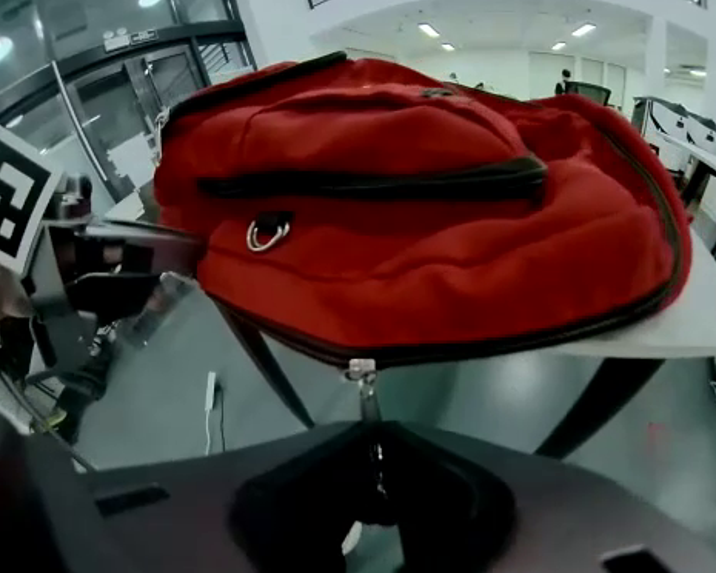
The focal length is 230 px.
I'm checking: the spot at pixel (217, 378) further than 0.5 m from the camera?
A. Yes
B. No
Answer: A.
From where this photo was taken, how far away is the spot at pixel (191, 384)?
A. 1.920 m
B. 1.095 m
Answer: B.
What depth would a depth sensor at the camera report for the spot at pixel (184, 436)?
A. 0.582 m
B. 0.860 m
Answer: B.
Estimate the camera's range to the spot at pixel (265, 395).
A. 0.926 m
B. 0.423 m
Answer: A.
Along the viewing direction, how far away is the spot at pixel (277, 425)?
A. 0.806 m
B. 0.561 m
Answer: A.
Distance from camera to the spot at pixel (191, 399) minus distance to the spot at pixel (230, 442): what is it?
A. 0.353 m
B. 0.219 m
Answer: B.
